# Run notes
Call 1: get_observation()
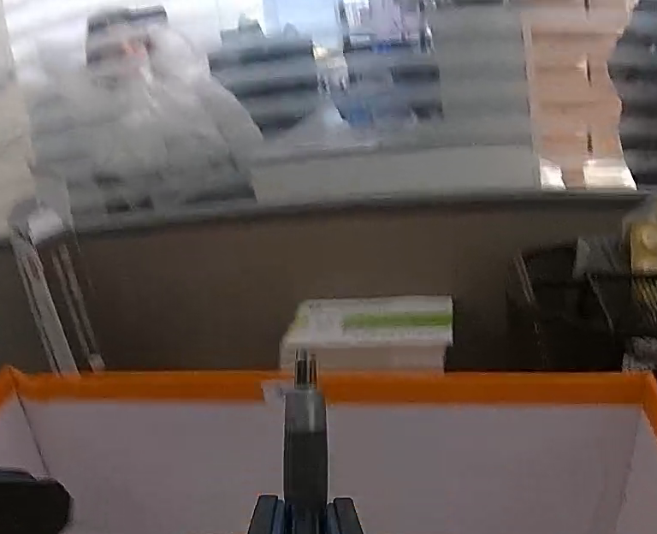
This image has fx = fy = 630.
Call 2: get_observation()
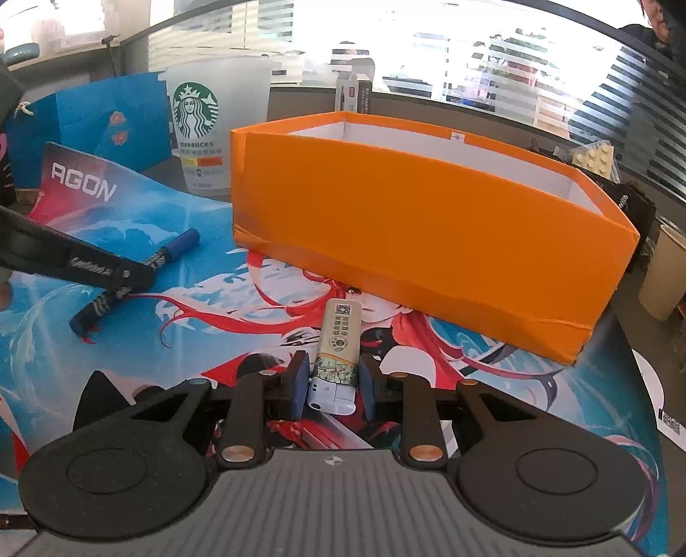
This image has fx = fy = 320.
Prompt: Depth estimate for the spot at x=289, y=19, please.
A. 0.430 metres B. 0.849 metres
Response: B

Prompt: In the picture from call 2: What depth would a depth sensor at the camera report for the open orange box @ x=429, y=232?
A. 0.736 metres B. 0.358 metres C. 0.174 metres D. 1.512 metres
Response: C

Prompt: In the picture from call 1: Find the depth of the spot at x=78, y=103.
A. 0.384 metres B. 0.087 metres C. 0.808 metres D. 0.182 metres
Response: A

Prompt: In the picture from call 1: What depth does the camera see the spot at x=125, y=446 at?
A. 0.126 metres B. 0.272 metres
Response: B

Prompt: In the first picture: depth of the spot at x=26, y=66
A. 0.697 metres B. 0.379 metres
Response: B

